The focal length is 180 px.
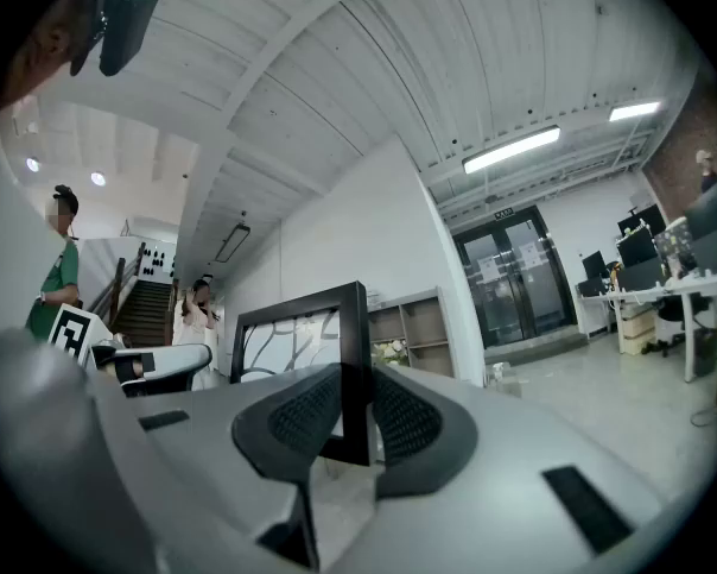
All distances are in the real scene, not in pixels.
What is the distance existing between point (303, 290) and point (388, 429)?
197.4cm

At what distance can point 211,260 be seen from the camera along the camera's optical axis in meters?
3.153

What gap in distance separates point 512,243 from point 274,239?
166.43 inches

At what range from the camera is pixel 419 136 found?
57.52 inches

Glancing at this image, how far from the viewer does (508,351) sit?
2.613 m

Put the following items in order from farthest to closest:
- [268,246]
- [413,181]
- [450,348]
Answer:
[268,246] → [413,181] → [450,348]

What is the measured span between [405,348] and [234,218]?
2.786 meters

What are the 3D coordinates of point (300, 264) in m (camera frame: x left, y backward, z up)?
(0.678, -2.036, 0.263)

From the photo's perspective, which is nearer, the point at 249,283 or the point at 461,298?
the point at 461,298

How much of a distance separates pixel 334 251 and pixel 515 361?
353.3 cm

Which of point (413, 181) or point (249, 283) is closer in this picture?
point (413, 181)

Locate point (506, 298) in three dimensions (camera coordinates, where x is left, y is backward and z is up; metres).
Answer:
(-2.733, -2.774, -0.245)

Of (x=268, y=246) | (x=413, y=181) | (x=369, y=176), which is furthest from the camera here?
(x=268, y=246)

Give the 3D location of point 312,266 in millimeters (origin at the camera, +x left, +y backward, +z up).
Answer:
(494, -1888, 217)

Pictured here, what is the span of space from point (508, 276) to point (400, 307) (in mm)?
3039

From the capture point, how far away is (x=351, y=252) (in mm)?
1576

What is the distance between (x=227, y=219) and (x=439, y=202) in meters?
3.258

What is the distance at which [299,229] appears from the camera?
2.153 metres

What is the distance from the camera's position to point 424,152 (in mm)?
1671

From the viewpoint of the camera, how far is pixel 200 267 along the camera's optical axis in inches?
129.07

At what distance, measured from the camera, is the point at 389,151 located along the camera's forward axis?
4.692ft

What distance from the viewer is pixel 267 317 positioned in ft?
0.464

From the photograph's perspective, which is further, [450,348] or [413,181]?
[413,181]
